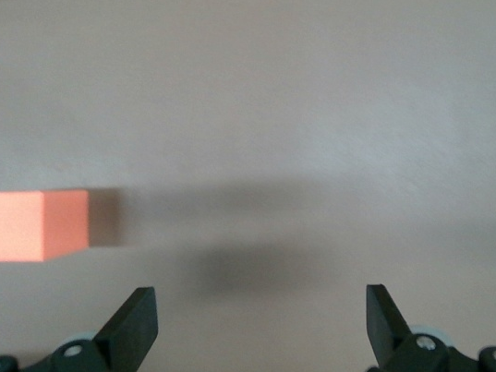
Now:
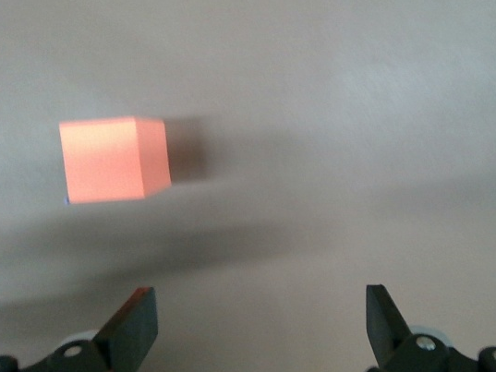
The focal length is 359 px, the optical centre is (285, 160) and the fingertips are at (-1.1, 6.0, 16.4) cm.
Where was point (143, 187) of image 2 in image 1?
[43, 252]
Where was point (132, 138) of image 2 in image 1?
[36, 210]
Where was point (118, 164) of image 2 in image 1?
[21, 232]
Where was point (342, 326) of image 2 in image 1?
out of view
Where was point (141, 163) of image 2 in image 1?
[43, 232]
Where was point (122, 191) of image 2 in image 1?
[22, 255]
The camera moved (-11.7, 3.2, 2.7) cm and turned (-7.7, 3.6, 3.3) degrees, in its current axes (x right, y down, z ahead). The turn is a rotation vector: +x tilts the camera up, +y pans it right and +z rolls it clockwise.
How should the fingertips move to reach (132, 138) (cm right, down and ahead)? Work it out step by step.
In image 1: (36, 210)
Lens distortion: small
Corrected for the turn = (36, 210) rotated by (7.7, -3.6, -3.3) degrees = (7, 178)
Shift in x = 7 - 132 = -125 px
Pixels from centre = 7 - 285 = -278 px
Depth = (focal length · move right - pixels from centre · move ahead) / shift = (359 · (-11.7) - (-278) · 2.7) / (-125) = (-4200.3 - (-750.6)) / (-125) = -3449.7 / (-125) = 27.6 cm
Right of the camera = (x - centre x) · depth / focal length = (132 - 285) · 27.6 / 359 = -11.8 cm
Down from the camera = (y - centre y) · depth / focal length = (138 - 160) · 27.6 / 359 = -1.7 cm
Offset = (right, down, depth) - fingertips = (-11.8, -1.7, 27.6) - (-1.1, 6.0, 16.4) = (-10.7, -7.7, 11.2) cm
Between the fingers? no
